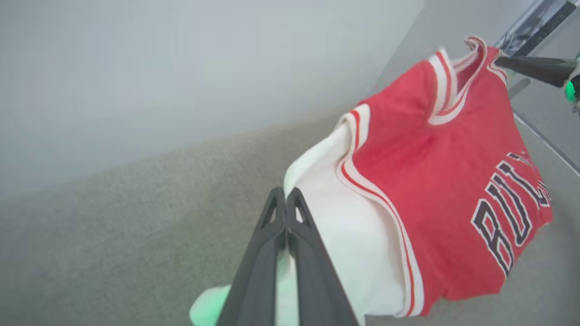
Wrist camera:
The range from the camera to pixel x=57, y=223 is 15.8 centimeters.
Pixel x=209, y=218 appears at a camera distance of 18.6 centimeters.
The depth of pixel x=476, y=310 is 19.4 centimeters.
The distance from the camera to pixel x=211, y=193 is 20.2 centimeters.
